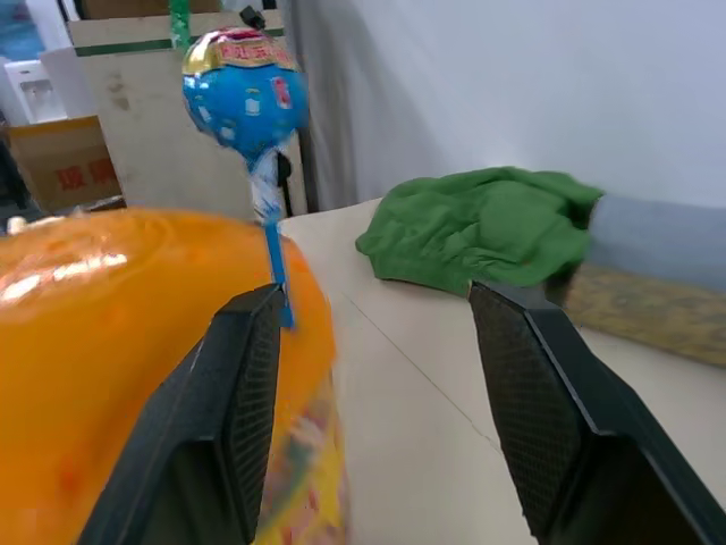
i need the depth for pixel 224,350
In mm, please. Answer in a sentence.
Looking through the camera, pixel 224,350 is about 70 mm away.
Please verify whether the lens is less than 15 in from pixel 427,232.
No
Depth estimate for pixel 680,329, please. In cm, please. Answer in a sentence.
In camera coordinates, pixel 680,329 has a depth of 37.9 cm.
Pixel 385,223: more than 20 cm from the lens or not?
Yes
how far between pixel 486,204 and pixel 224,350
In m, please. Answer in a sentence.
The distance from pixel 486,204 to pixel 224,350 is 0.515 m.
